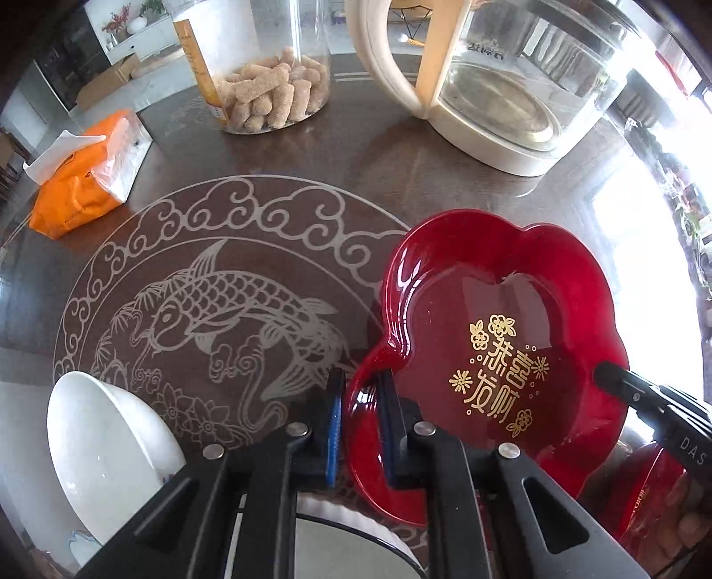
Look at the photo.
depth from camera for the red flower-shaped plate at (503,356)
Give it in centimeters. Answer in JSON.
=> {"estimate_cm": 13.9}
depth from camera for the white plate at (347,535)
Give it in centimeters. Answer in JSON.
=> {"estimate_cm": 6.9}
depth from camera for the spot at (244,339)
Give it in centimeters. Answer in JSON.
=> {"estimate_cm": 14.1}
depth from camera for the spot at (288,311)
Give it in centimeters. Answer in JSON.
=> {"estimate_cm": 14.6}
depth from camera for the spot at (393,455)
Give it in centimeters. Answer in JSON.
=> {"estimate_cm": 7.0}
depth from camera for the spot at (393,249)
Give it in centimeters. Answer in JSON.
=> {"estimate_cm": 15.7}
